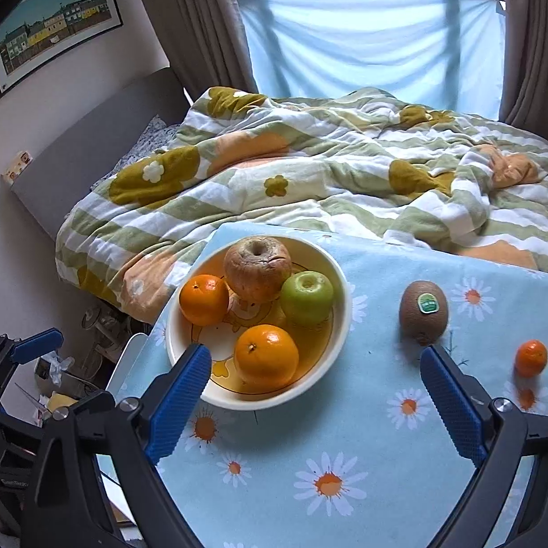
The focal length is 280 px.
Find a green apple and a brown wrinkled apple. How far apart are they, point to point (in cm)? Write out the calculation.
Green apple: at (307, 297), depth ~ 24.1 cm
Brown wrinkled apple: at (258, 268), depth ~ 25.1 cm
Offset across the image ~ 5.3 cm
Depth offset = 25.1 - 24.1 = 1.0 cm
Total distance = sqrt(offset across the image**2 + depth offset**2) = sqrt(5.3**2 + 1.0**2) = 5.4 cm
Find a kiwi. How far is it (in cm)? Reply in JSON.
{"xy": [423, 309], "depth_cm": 23.3}
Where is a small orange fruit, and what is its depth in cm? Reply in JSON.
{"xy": [530, 358], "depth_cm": 18.8}
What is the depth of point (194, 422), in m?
0.232
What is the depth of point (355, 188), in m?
0.673
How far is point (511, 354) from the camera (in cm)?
21.9
